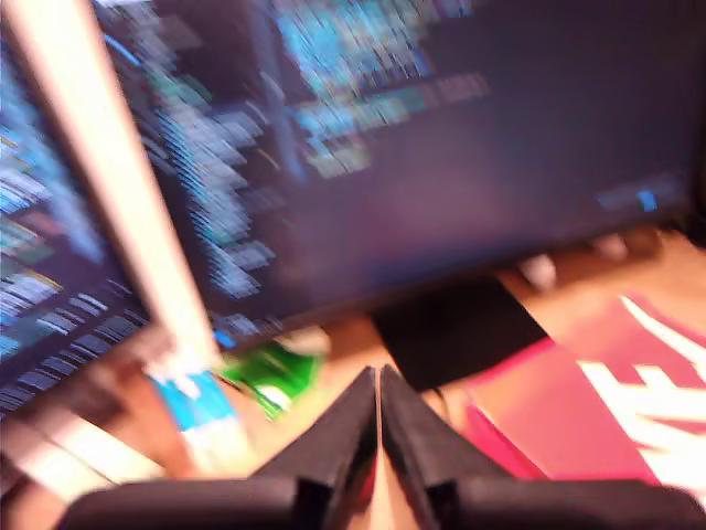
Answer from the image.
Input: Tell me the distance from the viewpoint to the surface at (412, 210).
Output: 18.4in
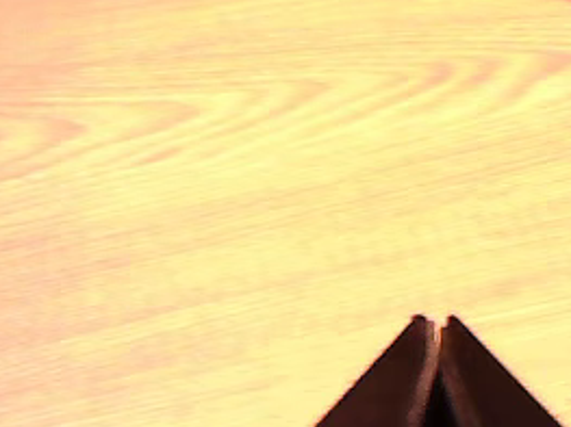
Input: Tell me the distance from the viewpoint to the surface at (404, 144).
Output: 12.9in
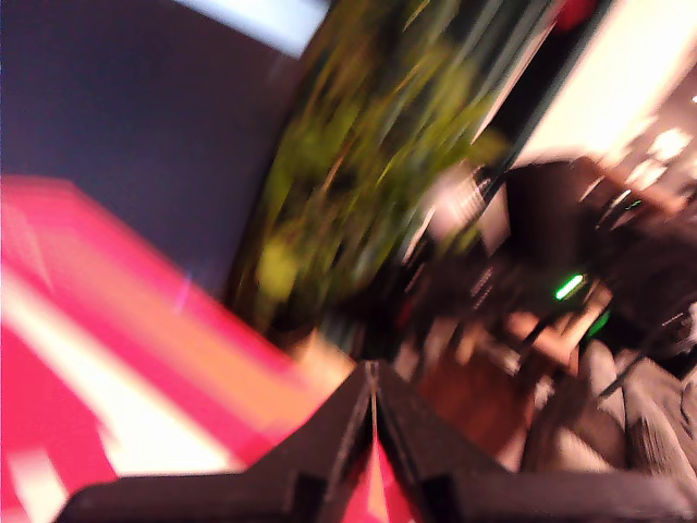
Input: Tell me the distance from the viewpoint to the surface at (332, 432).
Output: 3.6in
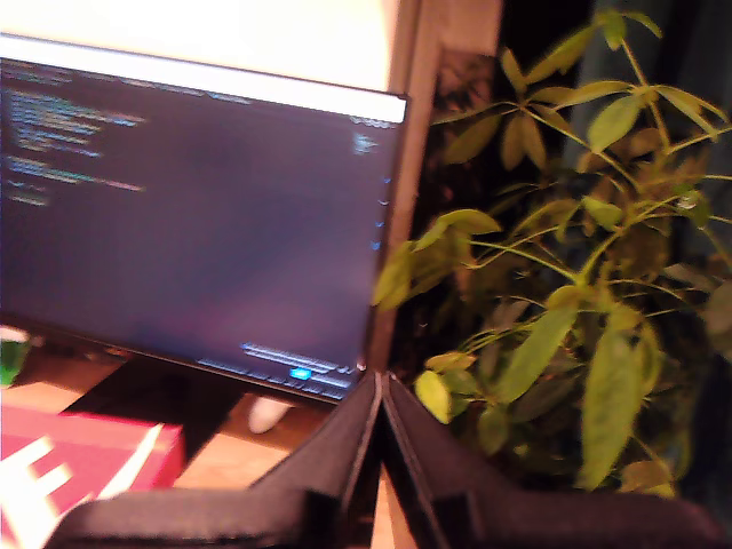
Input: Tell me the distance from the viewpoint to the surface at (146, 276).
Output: 21.8in
